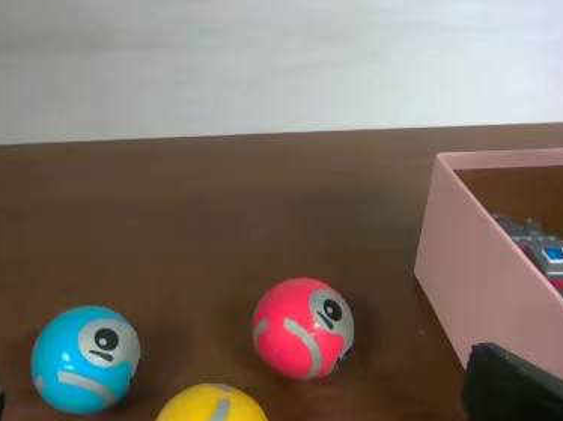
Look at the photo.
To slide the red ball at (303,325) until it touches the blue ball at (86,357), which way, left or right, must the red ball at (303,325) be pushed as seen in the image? left
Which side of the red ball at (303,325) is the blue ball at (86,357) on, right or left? left
